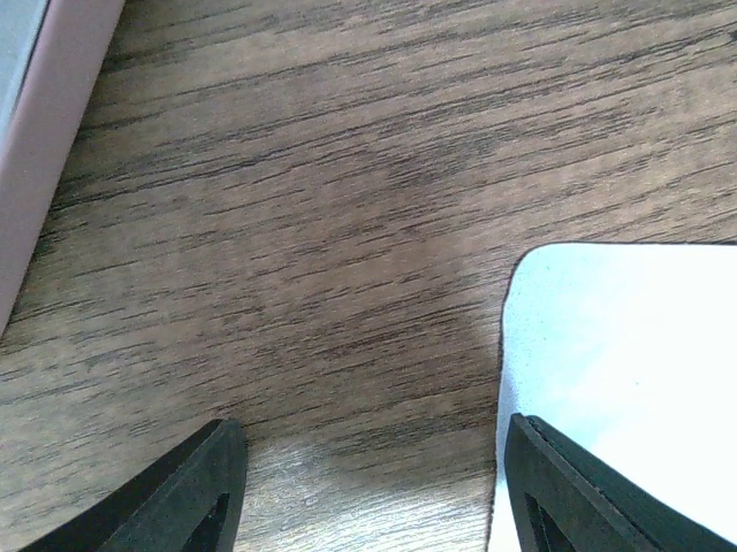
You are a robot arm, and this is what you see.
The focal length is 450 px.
Find the gripper displacement, left-right and up-down in the camera view, that aligns it with the light blue cloth seen at (21, 28).
=> I'd say 5.2 cm left and 7.7 cm up.
Say the depth of the light blue cloth seen at (21, 28).
=> Close to 6.6 cm.
